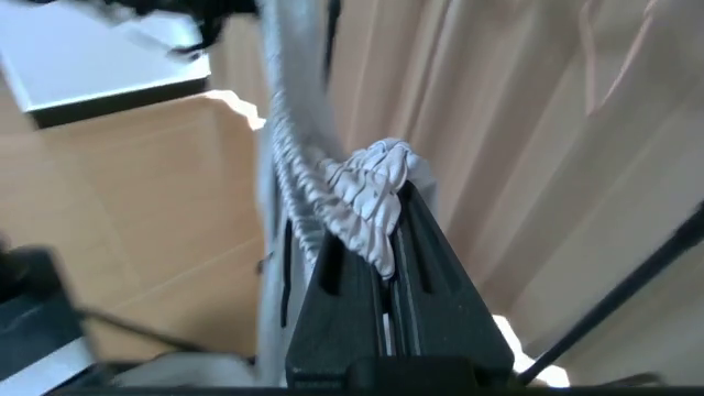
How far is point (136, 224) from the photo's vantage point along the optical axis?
122.1 centimetres

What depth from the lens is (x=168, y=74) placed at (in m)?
1.781

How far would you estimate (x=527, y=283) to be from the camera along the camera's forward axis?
3.282ft

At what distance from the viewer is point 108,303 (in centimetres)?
103.6

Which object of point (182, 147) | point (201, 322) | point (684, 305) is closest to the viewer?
point (684, 305)

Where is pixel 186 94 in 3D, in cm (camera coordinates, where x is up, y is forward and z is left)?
(52.1, 178.7, 81.3)

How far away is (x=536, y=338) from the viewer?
1.063 meters

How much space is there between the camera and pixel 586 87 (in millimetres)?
687

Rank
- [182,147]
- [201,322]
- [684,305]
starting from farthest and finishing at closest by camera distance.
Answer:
[182,147] → [201,322] → [684,305]

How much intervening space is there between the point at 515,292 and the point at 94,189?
1.495 metres

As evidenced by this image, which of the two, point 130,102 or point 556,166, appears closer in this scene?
point 556,166

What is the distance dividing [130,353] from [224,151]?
0.836m

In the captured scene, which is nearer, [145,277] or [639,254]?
[639,254]

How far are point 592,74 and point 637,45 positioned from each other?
78 mm

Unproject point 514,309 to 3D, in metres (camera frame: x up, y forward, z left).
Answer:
(-0.338, 1.077, -0.501)

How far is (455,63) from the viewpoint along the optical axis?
0.820 metres

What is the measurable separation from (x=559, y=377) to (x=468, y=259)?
1.346ft

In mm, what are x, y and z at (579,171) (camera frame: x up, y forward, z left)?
(58, 767, -498)

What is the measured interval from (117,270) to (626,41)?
1.394m

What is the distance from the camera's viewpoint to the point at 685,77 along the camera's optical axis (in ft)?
1.927

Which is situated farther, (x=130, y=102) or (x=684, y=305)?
(x=130, y=102)

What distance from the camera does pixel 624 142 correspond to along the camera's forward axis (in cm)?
68.5

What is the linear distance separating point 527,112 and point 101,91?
73.02 inches
